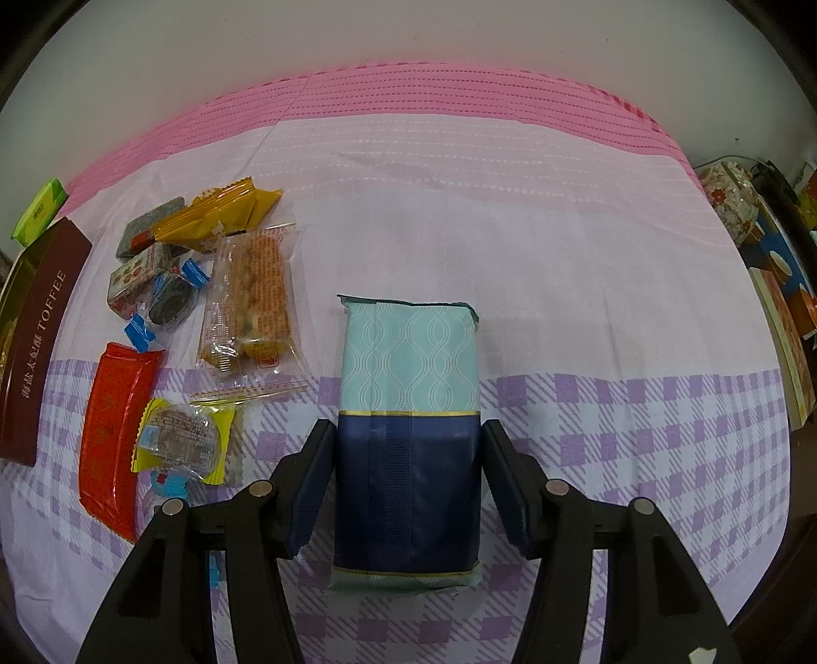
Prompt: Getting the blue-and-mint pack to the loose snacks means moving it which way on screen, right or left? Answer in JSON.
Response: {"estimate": "left"}

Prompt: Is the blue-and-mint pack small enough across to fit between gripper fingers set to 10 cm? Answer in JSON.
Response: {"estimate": true}

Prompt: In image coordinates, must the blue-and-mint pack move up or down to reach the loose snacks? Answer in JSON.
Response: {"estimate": "up"}

